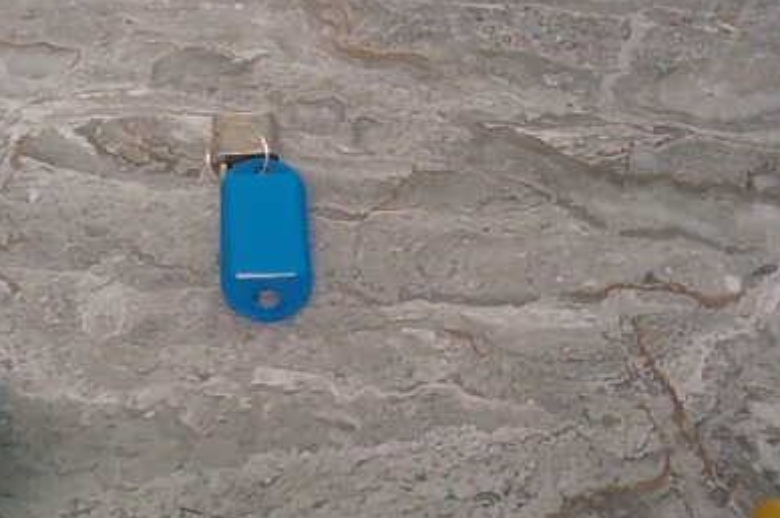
- will need to grip the blue tag, how wide is it
1) 7.2 cm 2) 13.3 cm 3) 3.9 cm 4) 2.1 cm
- 4) 2.1 cm
